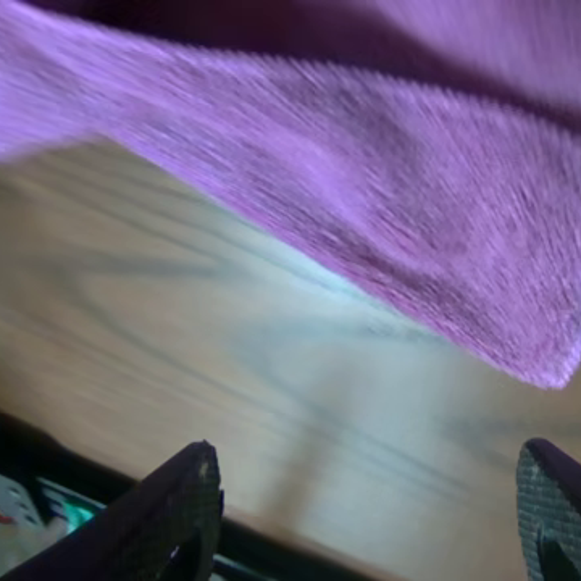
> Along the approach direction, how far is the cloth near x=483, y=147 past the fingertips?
Roughly 0.063 m.
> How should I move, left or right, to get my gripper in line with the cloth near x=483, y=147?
That's right.
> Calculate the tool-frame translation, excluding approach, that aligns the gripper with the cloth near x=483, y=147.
It's 0.030 m to the right and 0.049 m up.
